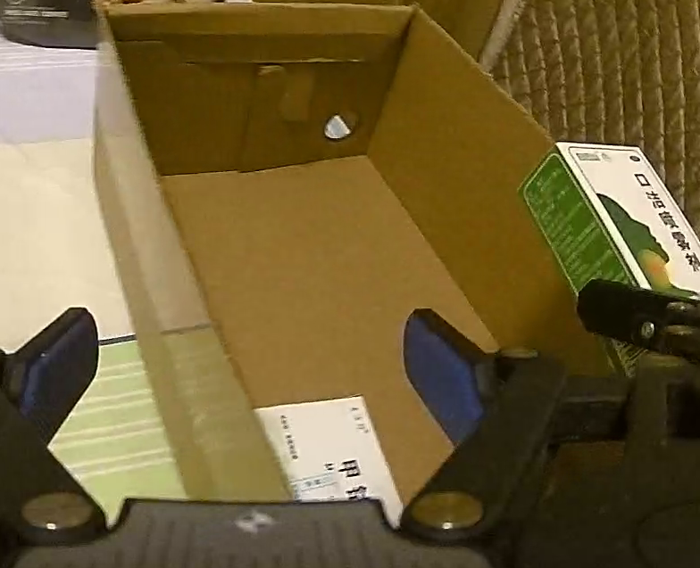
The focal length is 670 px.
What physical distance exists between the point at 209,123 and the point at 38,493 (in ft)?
1.22

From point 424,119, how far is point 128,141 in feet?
0.73

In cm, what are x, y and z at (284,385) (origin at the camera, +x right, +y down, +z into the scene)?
(-3.4, 5.5, 35.5)

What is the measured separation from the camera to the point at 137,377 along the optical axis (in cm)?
33.2

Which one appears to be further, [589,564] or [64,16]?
[64,16]

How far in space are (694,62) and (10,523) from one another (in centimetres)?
77.2

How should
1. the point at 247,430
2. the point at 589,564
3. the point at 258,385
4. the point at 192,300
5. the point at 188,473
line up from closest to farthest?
1. the point at 589,564
2. the point at 247,430
3. the point at 192,300
4. the point at 188,473
5. the point at 258,385

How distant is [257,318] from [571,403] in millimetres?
296

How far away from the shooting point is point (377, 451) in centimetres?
30.6

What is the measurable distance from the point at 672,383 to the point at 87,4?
0.53 meters

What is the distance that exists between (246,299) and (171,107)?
126mm

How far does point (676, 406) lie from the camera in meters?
0.09

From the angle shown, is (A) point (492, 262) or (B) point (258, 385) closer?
(B) point (258, 385)

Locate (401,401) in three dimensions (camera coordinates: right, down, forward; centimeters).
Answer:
(2.9, 6.6, 37.0)

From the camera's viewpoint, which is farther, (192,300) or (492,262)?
(492,262)

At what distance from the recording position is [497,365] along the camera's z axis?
108 mm

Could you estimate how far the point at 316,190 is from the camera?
46.6 cm

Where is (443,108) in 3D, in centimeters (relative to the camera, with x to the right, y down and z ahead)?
(6.1, -11.1, 41.6)

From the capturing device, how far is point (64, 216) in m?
0.38

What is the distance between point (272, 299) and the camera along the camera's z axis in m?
0.39

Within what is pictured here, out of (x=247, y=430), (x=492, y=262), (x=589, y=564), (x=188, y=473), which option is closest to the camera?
(x=589, y=564)

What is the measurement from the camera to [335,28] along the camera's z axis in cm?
39.3

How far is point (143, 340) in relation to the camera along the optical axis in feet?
1.06
